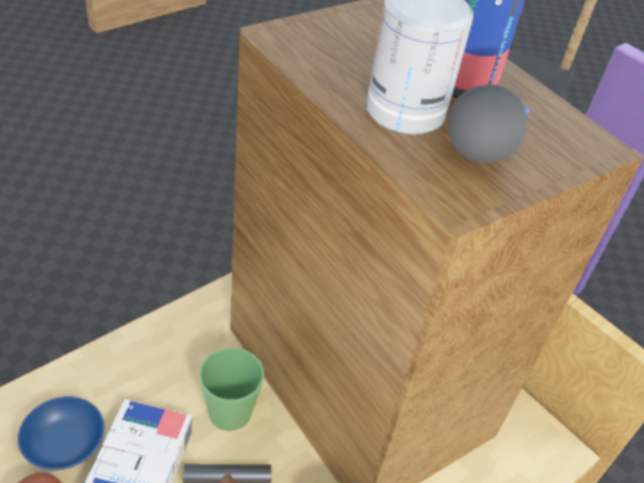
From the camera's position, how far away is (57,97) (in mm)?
2678

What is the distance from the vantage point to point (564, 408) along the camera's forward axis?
3.599 feet

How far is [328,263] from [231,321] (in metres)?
0.364

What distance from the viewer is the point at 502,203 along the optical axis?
2.037 ft

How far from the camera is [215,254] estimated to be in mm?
2215

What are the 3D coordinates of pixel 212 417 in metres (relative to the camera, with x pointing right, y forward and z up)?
(-0.144, 0.978, -0.232)

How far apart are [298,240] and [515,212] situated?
0.911 ft

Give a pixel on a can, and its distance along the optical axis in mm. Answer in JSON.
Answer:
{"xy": [493, 13], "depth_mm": 659}

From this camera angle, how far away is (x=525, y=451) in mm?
1023

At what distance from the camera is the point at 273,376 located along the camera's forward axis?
102.7 cm

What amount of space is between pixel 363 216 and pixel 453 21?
189mm

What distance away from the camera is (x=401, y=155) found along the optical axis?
2.139 ft

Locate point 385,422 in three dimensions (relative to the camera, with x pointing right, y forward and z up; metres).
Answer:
(0.067, 0.790, -0.193)

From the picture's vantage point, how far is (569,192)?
0.647 metres

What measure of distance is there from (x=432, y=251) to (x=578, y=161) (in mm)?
171

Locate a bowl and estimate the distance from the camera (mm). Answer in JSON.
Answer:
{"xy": [61, 432], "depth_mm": 962}
